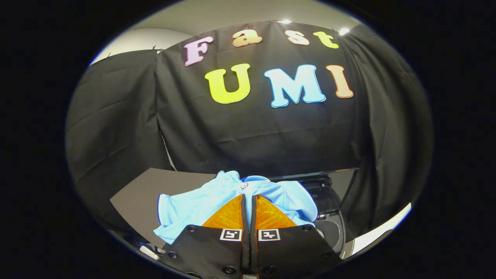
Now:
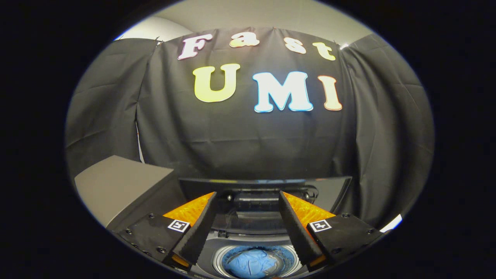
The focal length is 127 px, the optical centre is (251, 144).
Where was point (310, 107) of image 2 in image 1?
[323, 98]
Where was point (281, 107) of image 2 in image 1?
[296, 101]
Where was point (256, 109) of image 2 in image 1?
[273, 105]
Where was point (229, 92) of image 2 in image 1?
[245, 92]
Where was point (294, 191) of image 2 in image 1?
[313, 181]
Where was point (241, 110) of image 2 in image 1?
[259, 107]
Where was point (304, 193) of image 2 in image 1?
[321, 183]
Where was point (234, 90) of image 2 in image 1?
[249, 89]
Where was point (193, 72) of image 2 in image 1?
[205, 76]
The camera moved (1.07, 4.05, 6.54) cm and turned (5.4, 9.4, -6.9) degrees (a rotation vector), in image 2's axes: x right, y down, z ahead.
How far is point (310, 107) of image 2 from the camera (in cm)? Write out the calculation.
In image 1: (323, 98)
Lens distortion: too large to triangulate
Depth ≈ 69.0 cm
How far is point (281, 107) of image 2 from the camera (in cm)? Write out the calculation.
In image 1: (296, 101)
Lens distortion: too large to triangulate
Depth ≈ 70.4 cm
